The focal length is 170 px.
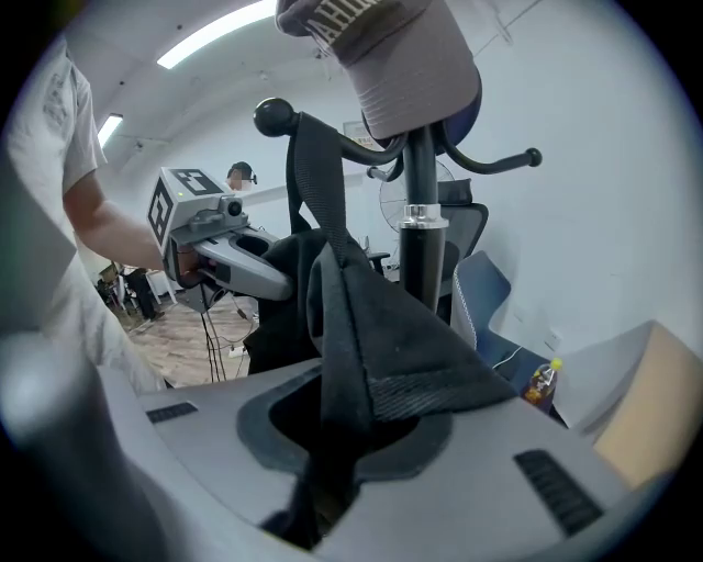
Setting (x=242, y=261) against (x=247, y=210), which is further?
(x=247, y=210)

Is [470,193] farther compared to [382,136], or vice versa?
[470,193]

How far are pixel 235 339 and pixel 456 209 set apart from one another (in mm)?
2190

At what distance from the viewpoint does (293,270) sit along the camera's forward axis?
0.143 meters

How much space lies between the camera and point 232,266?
12.3cm

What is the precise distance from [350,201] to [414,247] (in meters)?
2.417

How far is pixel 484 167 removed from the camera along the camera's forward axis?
12.1cm

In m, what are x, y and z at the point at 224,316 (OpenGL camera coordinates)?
(-1.705, -0.516, -1.855)

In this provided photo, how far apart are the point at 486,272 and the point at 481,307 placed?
140mm

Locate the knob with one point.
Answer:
[272, 115]

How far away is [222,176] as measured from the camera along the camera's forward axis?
76.36 inches

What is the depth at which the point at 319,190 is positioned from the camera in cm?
9.9

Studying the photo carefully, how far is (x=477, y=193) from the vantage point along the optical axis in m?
1.014

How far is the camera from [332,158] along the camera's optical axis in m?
0.097

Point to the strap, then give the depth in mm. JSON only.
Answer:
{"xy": [312, 186], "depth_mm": 98}

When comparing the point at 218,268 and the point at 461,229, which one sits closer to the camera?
the point at 218,268

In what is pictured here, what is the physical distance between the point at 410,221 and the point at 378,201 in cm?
240.4

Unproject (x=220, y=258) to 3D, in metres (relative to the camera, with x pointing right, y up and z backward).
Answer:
(-0.115, 0.017, -0.121)

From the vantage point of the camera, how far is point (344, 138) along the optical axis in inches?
4.00
